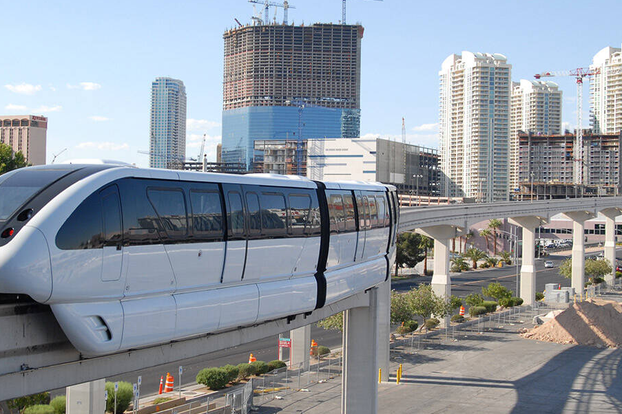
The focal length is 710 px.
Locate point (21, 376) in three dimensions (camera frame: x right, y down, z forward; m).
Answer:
(-3.81, 2.23, 9.27)

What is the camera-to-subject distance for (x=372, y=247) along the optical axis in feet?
69.1

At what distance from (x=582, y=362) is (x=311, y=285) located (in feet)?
105

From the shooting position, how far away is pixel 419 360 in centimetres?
4130

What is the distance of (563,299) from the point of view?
6626 centimetres

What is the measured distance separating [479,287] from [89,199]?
239 feet

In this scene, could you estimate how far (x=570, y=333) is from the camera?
164ft

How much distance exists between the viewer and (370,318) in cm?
2184

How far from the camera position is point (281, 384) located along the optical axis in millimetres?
35327

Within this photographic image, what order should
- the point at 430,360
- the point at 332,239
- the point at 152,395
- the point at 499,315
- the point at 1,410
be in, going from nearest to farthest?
the point at 332,239 < the point at 1,410 < the point at 152,395 < the point at 430,360 < the point at 499,315

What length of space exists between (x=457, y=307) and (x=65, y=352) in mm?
47838

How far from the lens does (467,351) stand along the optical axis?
147 ft

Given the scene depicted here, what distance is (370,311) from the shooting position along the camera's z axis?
21872mm

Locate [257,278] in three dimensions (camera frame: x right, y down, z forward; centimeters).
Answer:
(-103, 140, 1380)

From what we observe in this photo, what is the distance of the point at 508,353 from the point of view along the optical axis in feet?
146

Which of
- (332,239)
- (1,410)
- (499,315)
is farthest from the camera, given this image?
(499,315)

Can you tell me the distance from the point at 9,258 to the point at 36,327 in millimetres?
1109

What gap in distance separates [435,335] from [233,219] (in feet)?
129

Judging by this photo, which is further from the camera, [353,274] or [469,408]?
[469,408]

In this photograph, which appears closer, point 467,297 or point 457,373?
point 457,373

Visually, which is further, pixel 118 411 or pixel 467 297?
pixel 467 297

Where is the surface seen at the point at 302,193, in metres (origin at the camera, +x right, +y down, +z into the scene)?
(-0.21, -0.30, 16.29)

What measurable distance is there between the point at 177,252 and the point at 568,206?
63.5 metres
